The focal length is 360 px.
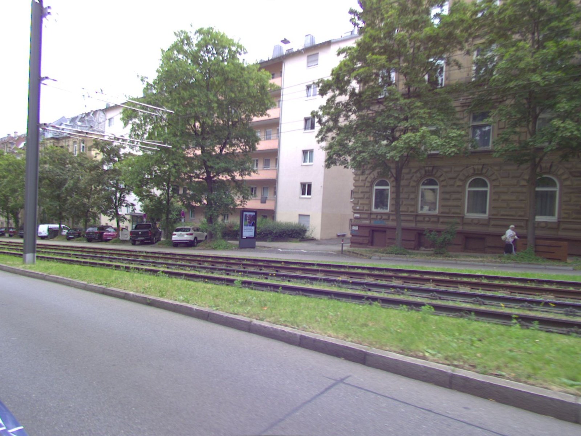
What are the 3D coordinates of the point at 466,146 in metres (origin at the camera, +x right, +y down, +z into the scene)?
(7.68, -3.06, 16.27)

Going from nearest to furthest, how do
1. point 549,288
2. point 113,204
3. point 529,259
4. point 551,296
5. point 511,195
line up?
1. point 551,296
2. point 549,288
3. point 529,259
4. point 511,195
5. point 113,204

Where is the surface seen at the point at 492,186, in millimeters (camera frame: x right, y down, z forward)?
(10940, -1627, 20154)

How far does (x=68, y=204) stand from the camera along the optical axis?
4091cm

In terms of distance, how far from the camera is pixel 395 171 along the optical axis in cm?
1933

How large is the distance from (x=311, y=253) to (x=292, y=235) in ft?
22.0

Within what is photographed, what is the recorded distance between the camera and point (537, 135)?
1602cm

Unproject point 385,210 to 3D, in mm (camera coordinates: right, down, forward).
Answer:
(6448, -519, 24898)

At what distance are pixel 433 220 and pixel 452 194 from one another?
176 centimetres

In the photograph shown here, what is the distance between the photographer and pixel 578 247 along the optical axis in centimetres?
1794

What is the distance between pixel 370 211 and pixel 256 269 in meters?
14.2

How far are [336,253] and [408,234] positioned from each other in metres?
4.69

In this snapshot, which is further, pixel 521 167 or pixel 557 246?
pixel 521 167

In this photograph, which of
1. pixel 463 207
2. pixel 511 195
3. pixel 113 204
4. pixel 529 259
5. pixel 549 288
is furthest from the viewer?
pixel 113 204

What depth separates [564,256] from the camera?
15.7 m

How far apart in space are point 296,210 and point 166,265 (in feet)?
65.7

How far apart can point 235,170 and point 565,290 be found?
1977cm

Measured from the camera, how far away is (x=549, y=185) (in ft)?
53.8

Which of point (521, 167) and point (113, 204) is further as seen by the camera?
point (113, 204)

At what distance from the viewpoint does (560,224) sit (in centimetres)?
1848

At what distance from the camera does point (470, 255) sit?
1946 centimetres

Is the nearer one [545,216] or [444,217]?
[545,216]

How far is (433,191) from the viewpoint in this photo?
2724 centimetres
